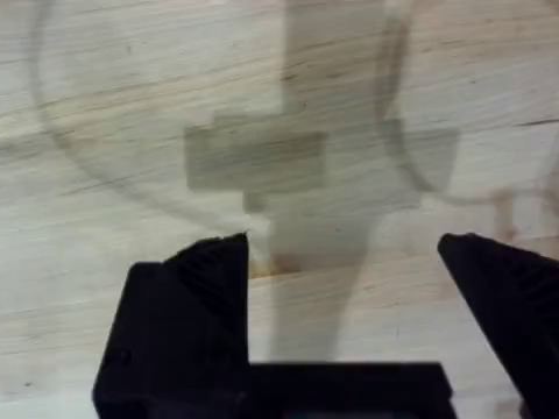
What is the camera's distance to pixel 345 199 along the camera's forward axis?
0.32 metres

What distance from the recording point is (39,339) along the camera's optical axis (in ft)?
1.12

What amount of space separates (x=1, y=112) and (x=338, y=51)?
22.5 cm

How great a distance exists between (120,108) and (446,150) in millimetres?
226

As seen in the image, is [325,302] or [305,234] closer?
[305,234]

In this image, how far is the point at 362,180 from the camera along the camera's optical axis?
1.017 ft

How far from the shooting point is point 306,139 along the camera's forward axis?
0.29 metres

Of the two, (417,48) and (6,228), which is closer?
(417,48)

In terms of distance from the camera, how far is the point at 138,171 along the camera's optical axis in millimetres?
293

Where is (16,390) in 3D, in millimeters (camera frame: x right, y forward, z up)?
(-234, 359, -161)

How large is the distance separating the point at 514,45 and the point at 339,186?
0.460 ft

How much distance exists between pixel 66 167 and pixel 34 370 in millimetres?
193

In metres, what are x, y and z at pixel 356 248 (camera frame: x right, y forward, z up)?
(0.059, 0.331, -0.030)

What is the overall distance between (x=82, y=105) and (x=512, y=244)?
1.087 feet

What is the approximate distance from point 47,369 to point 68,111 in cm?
22.8

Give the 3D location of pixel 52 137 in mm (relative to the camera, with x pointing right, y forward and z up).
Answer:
(-154, 279, 49)

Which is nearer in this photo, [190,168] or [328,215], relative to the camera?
[190,168]

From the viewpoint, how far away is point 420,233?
331 mm

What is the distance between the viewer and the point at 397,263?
1.114ft

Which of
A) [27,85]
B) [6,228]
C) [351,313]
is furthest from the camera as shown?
[351,313]

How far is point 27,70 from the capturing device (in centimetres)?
26.2

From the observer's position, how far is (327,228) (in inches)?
12.71

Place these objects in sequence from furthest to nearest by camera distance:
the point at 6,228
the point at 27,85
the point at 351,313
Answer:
the point at 351,313 > the point at 6,228 > the point at 27,85
